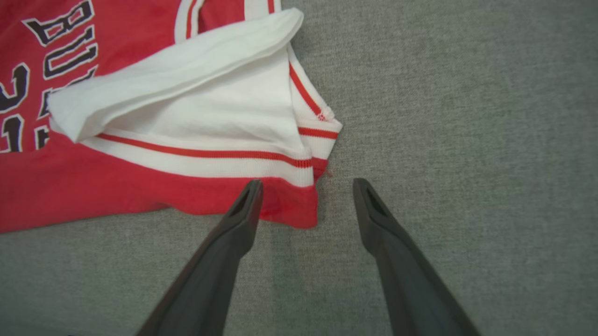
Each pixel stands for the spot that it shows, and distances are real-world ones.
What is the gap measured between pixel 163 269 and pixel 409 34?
0.187 metres

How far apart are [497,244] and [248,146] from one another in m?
0.128

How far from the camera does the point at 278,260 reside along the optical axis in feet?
0.392

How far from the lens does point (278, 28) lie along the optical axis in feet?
0.391

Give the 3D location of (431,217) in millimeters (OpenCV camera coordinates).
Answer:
(63, 24, 108)

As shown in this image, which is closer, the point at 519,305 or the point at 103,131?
the point at 519,305

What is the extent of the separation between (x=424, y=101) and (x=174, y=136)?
0.133m

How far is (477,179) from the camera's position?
0.106 m

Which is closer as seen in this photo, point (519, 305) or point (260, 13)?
point (519, 305)

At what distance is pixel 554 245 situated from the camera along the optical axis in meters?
0.098

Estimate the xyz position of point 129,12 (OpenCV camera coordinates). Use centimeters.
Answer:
(-11.1, -10.1, 14.6)

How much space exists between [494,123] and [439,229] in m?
0.057

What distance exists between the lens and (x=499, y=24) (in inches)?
4.44

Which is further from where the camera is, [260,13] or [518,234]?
[260,13]

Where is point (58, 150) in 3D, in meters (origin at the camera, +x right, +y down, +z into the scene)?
(-0.152, -0.009, 0.139)

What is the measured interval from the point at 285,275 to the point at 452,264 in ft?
0.262

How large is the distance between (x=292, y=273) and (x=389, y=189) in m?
0.065

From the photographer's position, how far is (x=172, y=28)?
13.5cm

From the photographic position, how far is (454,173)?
0.108 meters

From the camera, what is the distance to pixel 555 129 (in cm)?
10.3

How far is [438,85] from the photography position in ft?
0.371
